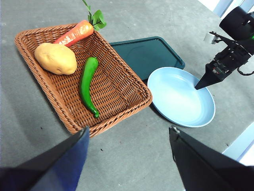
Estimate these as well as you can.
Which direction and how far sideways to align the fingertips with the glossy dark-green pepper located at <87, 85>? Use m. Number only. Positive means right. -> -0.09
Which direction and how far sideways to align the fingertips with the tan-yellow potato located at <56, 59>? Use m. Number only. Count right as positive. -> -0.15
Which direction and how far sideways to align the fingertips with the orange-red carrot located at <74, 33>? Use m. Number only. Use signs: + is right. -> -0.14
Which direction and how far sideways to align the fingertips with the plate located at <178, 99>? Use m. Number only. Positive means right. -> +0.14
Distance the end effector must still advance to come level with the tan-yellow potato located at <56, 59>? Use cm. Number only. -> 26
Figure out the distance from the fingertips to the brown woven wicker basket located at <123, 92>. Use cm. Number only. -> 31
